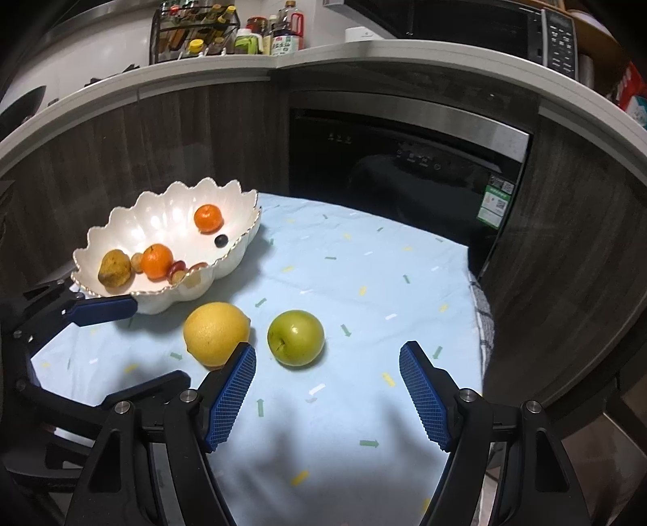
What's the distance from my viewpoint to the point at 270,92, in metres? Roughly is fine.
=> 0.54
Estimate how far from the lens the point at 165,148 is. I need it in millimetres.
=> 440
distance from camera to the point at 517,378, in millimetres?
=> 400
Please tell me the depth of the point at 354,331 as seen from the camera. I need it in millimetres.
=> 240
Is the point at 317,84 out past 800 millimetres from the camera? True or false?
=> false
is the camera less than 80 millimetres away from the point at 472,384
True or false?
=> false
